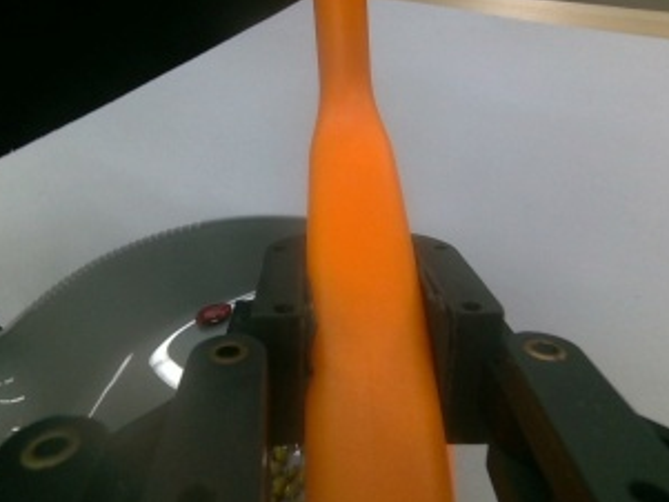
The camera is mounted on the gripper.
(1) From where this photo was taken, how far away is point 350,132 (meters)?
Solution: 0.143 m.
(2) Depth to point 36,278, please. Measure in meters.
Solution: 0.240 m.
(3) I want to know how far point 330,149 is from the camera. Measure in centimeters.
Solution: 13.8 cm.
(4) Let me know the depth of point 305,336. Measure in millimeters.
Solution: 79 mm.
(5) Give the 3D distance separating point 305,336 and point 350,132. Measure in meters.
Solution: 0.081 m.
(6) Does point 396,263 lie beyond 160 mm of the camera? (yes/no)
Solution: No.
